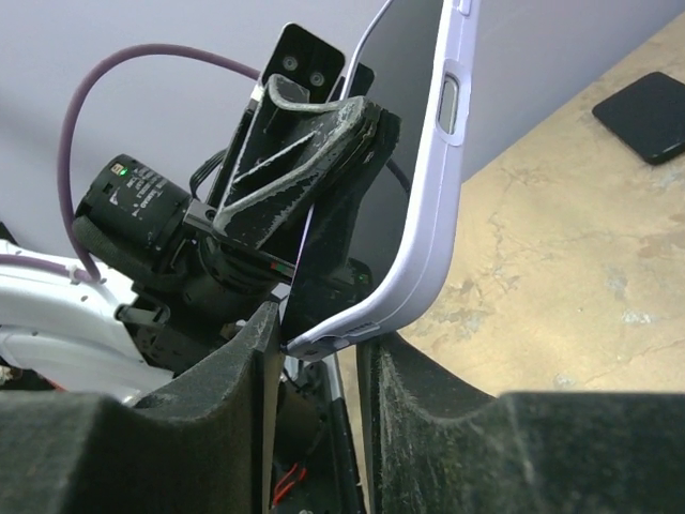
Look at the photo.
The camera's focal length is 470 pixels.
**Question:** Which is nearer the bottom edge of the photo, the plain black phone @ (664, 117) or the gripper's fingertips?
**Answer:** The gripper's fingertips are nearer the bottom of the photo than the plain black phone @ (664, 117).

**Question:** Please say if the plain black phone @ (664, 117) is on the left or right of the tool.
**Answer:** I'd say right.

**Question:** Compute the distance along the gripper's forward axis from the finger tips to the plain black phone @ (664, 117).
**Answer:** The plain black phone @ (664, 117): 0.292m.

